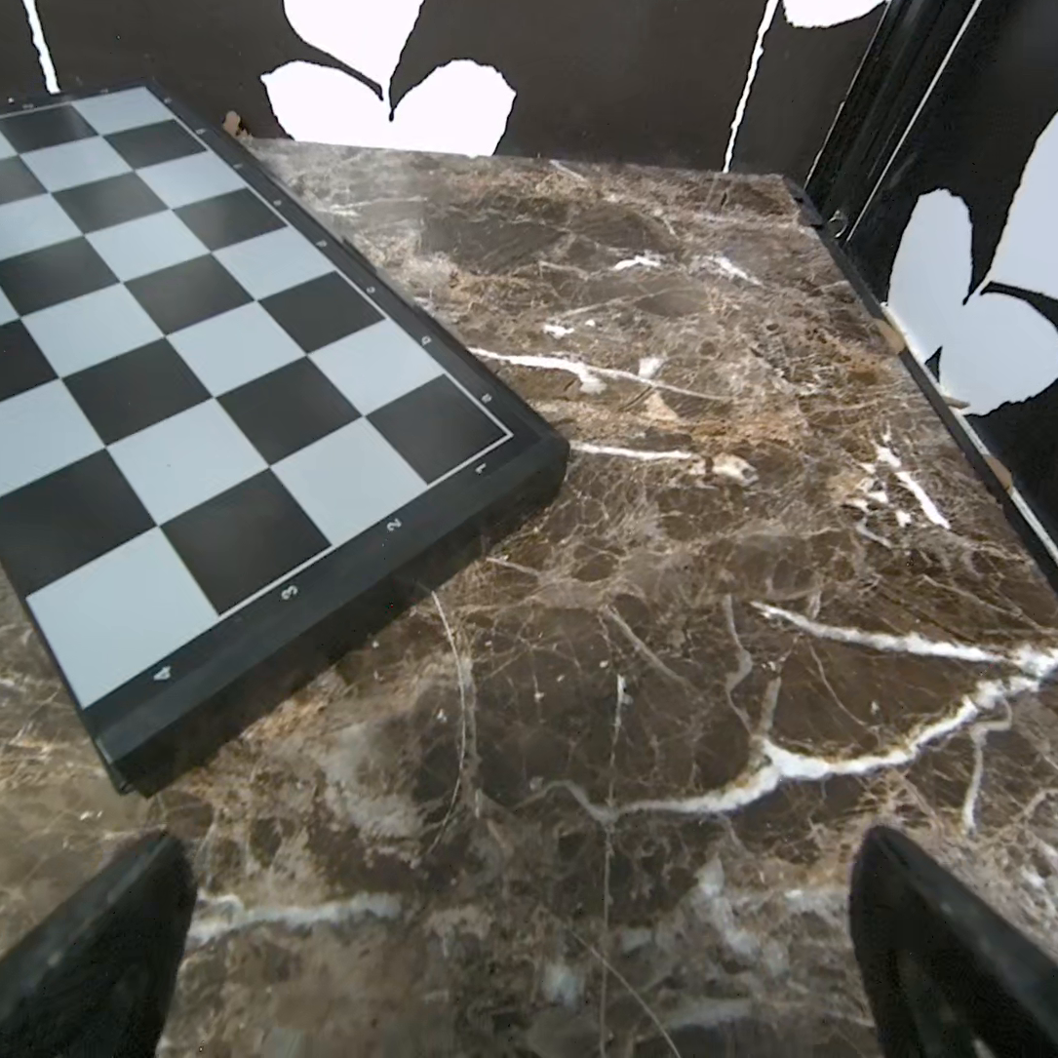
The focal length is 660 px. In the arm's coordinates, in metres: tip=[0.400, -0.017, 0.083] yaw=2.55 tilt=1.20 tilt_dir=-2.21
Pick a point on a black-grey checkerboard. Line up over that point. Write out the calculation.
Black-grey checkerboard: at (148, 374)
Going straight down, the gripper lands at: (472, 955)
Gap right in the picture: about -0.110 m
Gap up in the picture: about 0.131 m
Picture right, in the arm's axes = (cos(yaw), sin(yaw)) = (cos(2.55), sin(2.55)) = (-0.830, 0.558)
Picture up, in the arm's axes = (-sin(yaw), cos(yaw)) = (-0.558, -0.830)
Move = gap right * picture right + gap up * picture up = -0.110 * (-0.830, 0.558) + 0.131 * (-0.558, -0.830) = (0.018, -0.170) m
Target = tip + move = (0.400, -0.017) + (0.018, -0.170) = (0.418, -0.187) m
Length of the move = sqrt(0.018^2 + (-0.170)^2) = 0.171 m
Lined up before moving (within 0.02 m)? 0.171 >= 0.02, so no
